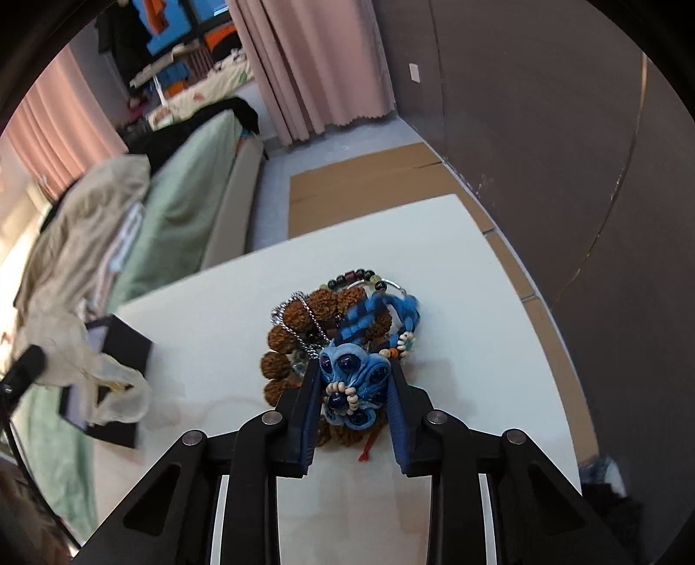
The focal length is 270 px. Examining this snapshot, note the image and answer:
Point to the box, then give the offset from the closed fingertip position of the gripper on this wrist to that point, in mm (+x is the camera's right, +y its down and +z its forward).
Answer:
[126,343], offset (-215, 6, 57)

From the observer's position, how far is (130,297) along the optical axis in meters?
0.321

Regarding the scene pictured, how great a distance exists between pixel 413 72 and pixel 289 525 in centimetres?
139.2

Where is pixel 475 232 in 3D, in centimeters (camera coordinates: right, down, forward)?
(9.8, -5.2, 19.0)

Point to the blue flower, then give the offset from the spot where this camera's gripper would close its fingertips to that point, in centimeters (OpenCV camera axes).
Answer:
(354, 380), offset (0.0, -0.4, -2.7)

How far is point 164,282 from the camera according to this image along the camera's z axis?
16.17 inches

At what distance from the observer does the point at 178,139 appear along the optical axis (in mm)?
745

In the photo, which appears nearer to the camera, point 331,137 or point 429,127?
point 429,127

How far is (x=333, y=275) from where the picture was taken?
0.206 meters

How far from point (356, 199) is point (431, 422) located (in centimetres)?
98.5

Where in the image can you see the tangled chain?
(304,322)

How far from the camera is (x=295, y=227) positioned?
0.963 meters

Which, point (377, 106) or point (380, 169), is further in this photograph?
point (377, 106)

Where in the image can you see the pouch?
[83,365]

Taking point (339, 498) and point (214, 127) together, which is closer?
point (339, 498)

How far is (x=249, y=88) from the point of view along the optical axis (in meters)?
1.073

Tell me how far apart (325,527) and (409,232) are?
8.60 inches

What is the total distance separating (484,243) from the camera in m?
0.183

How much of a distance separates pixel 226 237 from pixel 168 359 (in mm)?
578

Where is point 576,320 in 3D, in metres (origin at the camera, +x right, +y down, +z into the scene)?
(0.511, 0.050, 0.448)

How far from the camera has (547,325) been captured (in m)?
0.544
